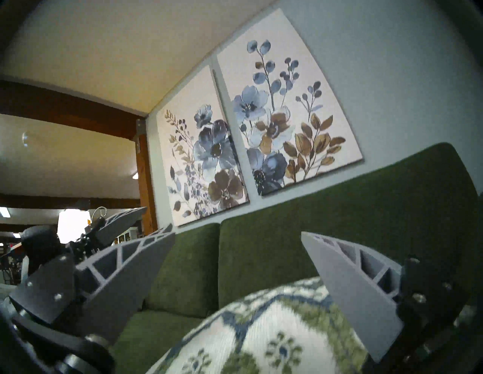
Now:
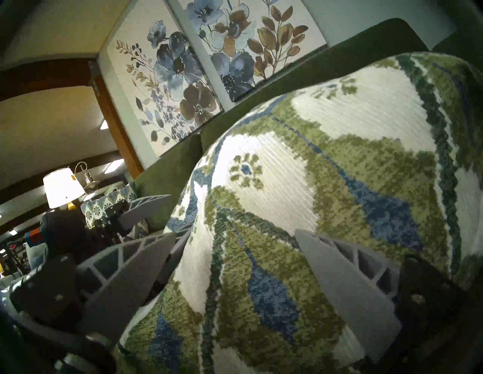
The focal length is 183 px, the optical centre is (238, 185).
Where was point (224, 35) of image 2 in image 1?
[263, 133]
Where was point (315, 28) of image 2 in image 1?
[353, 142]
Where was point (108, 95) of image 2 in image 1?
[147, 155]
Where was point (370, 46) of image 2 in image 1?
[413, 178]
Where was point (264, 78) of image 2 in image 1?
[294, 181]
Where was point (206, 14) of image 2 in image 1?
[250, 110]
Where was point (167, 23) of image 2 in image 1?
[214, 109]
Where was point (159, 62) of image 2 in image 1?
[199, 142]
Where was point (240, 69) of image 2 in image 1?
[272, 167]
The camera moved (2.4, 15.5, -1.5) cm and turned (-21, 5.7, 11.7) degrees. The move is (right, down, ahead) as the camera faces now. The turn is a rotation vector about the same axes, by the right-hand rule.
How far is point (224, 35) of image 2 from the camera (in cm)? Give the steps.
Same point in image 1: (263, 133)
Lens distortion: too large to triangulate
Depth ≈ 97.4 cm
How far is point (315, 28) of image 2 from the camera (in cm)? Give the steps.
Same point in image 1: (353, 142)
Lens distortion: too large to triangulate
Depth ≈ 77.3 cm
